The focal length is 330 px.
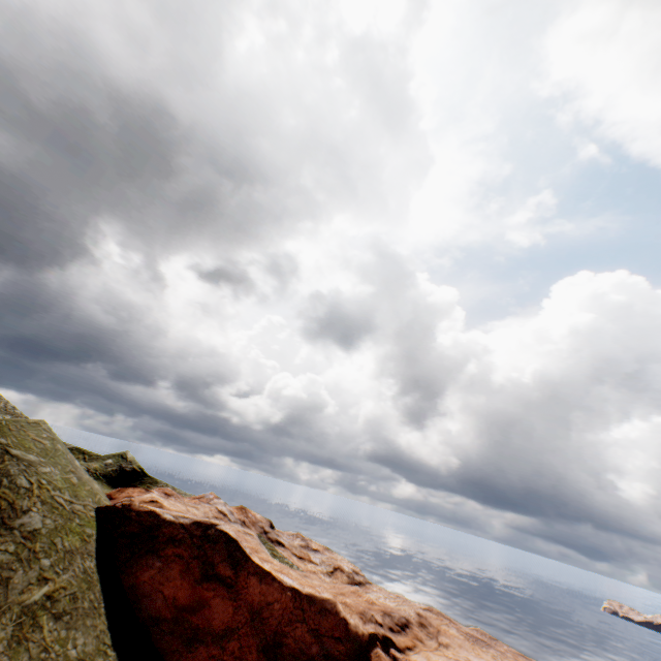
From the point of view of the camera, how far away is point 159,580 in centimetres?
2370

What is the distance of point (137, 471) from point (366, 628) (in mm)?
33986

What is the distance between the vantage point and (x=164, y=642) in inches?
869

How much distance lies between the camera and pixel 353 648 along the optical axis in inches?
1100

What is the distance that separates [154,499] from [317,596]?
16.3m

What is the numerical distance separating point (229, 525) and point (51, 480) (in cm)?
1846

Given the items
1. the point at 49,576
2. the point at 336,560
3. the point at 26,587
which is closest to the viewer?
the point at 26,587

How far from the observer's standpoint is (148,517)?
26.2 metres

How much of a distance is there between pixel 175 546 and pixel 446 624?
112ft

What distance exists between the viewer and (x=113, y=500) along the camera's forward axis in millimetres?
29750

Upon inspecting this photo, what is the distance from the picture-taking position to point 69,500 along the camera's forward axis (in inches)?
954

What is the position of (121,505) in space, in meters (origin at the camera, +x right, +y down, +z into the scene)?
(-16.72, 14.00, 26.42)

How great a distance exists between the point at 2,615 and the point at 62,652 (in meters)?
3.60

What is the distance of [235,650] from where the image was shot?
22328 mm

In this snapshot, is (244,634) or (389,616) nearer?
(244,634)

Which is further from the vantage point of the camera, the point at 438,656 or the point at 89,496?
the point at 438,656

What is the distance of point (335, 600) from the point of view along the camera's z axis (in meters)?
28.8

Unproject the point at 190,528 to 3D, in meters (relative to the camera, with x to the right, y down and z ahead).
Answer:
(-11.33, 16.01, 26.75)

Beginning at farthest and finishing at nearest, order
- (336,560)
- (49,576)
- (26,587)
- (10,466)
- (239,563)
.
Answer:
(336,560)
(239,563)
(10,466)
(49,576)
(26,587)

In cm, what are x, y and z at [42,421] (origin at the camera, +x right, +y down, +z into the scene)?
(-2476, 787, 2845)

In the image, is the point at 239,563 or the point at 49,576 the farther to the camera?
the point at 239,563

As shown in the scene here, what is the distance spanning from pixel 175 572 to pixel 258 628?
727 centimetres

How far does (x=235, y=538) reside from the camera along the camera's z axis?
27031 millimetres
